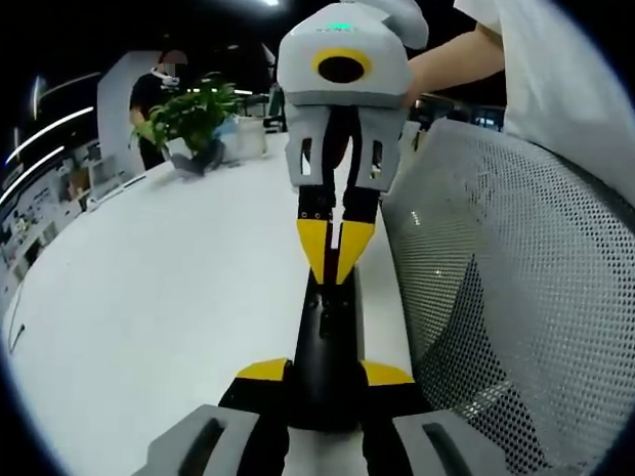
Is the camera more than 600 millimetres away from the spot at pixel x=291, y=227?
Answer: no
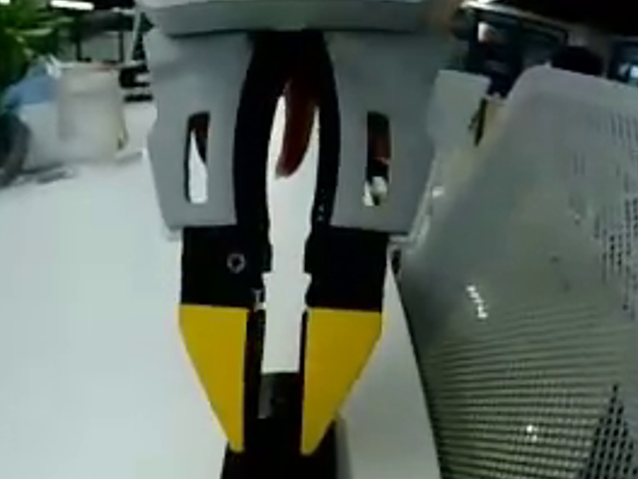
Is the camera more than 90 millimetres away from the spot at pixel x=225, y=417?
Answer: yes
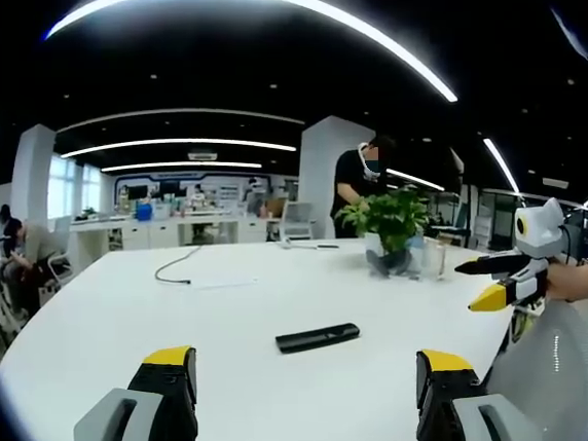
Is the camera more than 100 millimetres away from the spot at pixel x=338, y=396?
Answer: yes
